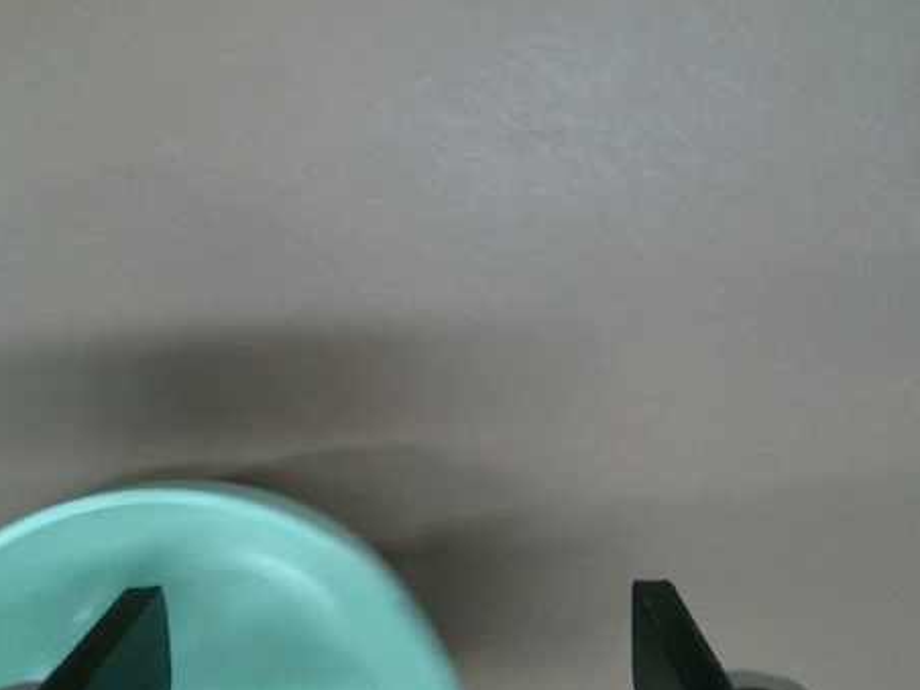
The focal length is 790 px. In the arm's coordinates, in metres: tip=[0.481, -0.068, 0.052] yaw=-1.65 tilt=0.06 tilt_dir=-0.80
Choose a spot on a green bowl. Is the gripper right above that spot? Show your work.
Green bowl: pixel (314, 680)
Going straight down, the gripper lands at: (404, 520)
Gap right in the picture: about -0.023 m
Gap up in the picture: about -0.037 m
Picture right, in the arm's axes = (cos(yaw), sin(yaw)) = (cos(-1.65), sin(-1.65)) = (-0.079, -0.997)
Picture up, in the arm's axes = (-sin(yaw), cos(yaw)) = (0.997, -0.079)
Move = gap right * picture right + gap up * picture up = -0.023 * (-0.079, -0.997) + (-0.037) * (0.997, -0.079) = (-0.035, 0.026) m
Goal = tip + move = (0.481, -0.068) + (-0.035, 0.026) = (0.446, -0.042) m
Length of the move = sqrt((-0.035)^2 + 0.026^2) = 0.044 m
Lined up (within 0.02 m)? 0.044 >= 0.02, so no
